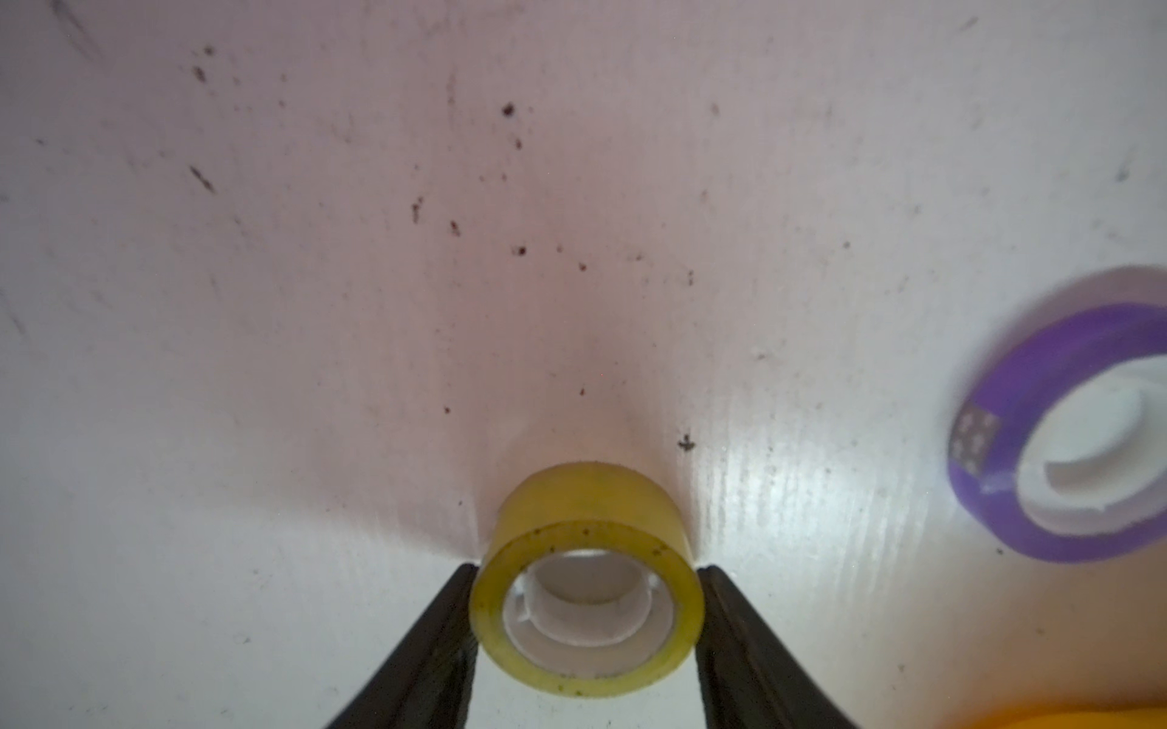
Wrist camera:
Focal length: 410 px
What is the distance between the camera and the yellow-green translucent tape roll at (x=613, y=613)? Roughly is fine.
In this image, the depth of the yellow-green translucent tape roll at (x=613, y=613) is roughly 99mm.
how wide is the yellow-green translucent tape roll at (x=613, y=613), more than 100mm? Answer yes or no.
No.
